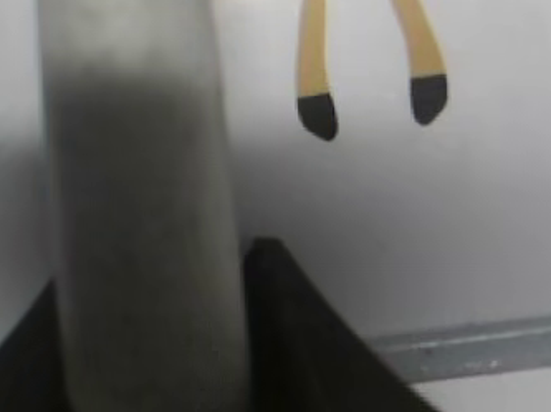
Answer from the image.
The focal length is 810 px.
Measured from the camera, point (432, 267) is 13 cm away.
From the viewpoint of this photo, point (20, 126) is 12 cm away.
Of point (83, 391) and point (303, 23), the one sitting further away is point (303, 23).
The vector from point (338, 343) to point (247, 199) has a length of 4 cm.
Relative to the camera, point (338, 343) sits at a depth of 9 cm.
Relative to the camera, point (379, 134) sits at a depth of 12 cm.
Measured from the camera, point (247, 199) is 12 cm away.
